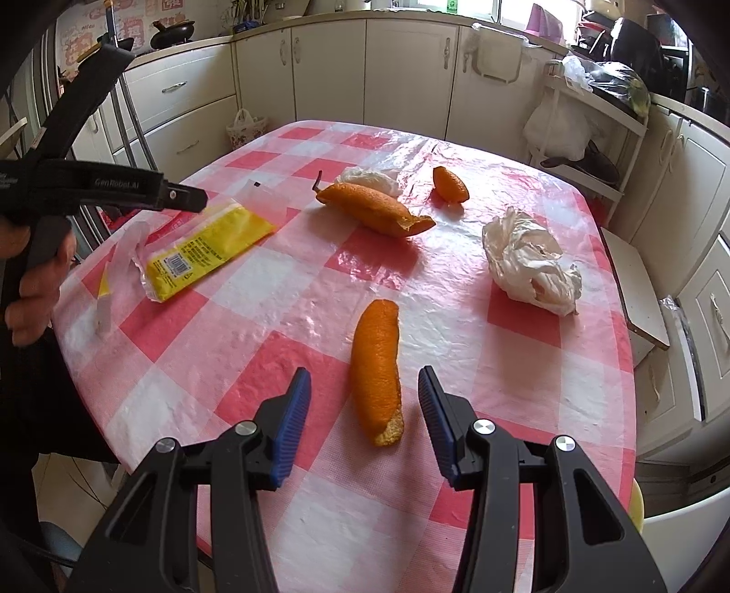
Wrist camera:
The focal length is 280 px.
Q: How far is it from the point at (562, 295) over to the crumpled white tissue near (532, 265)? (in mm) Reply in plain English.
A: The vector from the point at (562, 295) to the crumpled white tissue near (532, 265) has a length of 36 mm.
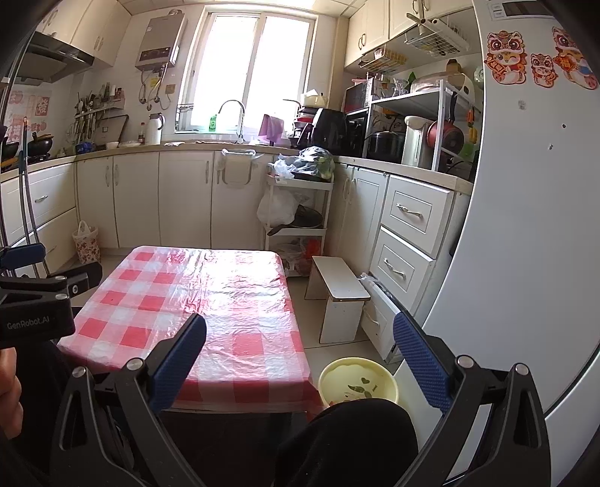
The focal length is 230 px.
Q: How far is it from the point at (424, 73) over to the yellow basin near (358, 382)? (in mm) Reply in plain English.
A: The vector from the point at (424, 73) to the yellow basin near (358, 382) has a length of 1680 mm.
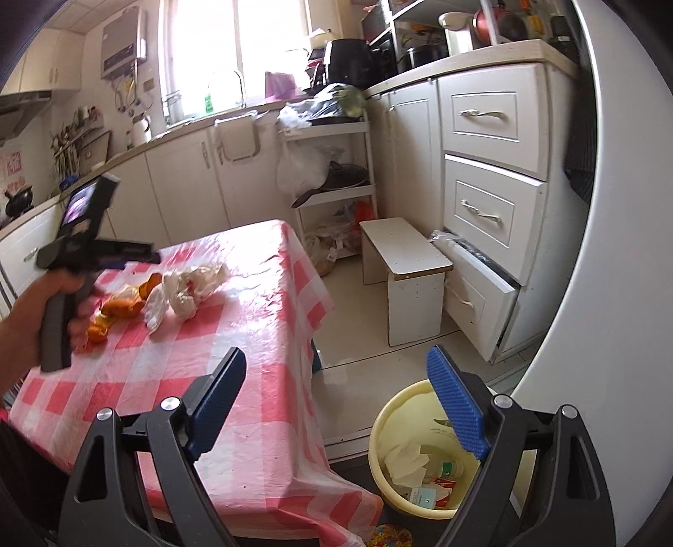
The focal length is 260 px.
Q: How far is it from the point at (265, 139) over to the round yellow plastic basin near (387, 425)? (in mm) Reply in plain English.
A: The vector from the point at (265, 139) to the round yellow plastic basin near (387, 425) has a length of 1152 mm.
